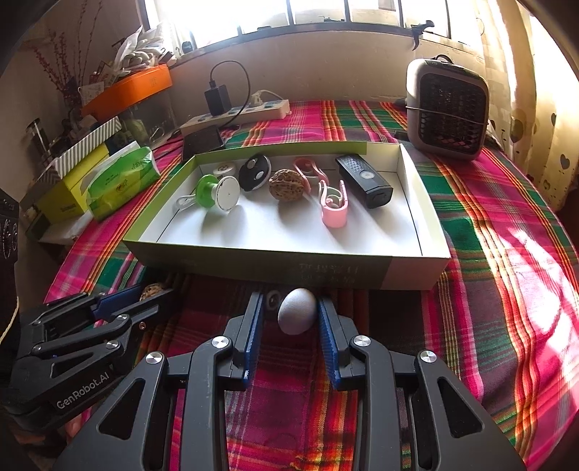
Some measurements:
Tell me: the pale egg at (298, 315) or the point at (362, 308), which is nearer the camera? pale egg at (298, 315)
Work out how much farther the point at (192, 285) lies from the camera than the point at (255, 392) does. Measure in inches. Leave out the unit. 2.2
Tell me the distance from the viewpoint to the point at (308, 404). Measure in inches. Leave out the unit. 3.8
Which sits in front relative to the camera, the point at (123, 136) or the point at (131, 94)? point at (131, 94)
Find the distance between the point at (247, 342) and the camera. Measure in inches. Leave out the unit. 3.1
